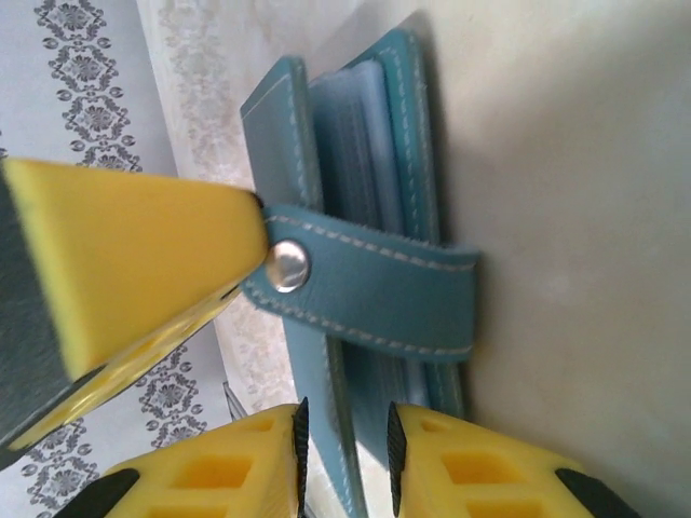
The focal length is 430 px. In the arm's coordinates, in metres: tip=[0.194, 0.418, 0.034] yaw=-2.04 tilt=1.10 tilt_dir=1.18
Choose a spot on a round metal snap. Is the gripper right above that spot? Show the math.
Round metal snap: pixel (288, 264)
Going straight down, the gripper lands at: (348, 424)
Error right in the image ≈ -0.010 m
Error up in the image ≈ 0.038 m
Image right, in the arm's axes = (cos(yaw), sin(yaw)) = (cos(-2.04), sin(-2.04)) = (-0.452, -0.892)
Image up, in the arm's axes = (-sin(yaw), cos(yaw)) = (0.892, -0.452)
Move = error right × image right + error up × image up = -0.010 × (-0.452, -0.892) + 0.038 × (0.892, -0.452) = (0.038, -0.008) m
Goal = tip + move = (0.194, 0.418) + (0.038, -0.008) = (0.232, 0.410) m
Distance to move = √(0.038² + (-0.008)²) = 0.039 m
Lined up (within 0.02 m)? 0.039 ≥ 0.02, so no
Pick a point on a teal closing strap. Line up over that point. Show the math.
Teal closing strap: pixel (379, 297)
Going straight down, the gripper lands at: (348, 424)
Error right in the image ≈ 0.003 m
Error up in the image ≈ 0.034 m
Image right, in the arm's axes = (cos(yaw), sin(yaw)) = (cos(-2.04), sin(-2.04)) = (-0.452, -0.892)
Image up, in the arm's axes = (-sin(yaw), cos(yaw)) = (0.892, -0.452)
Move = error right × image right + error up × image up = 0.003 × (-0.452, -0.892) + 0.034 × (0.892, -0.452) = (0.029, -0.018) m
Goal = tip + move = (0.194, 0.418) + (0.029, -0.018) = (0.223, 0.400) m
Distance to move = √(0.029² + (-0.018)²) = 0.034 m
Already lined up (within 0.02 m)? 0.034 ≥ 0.02, so no
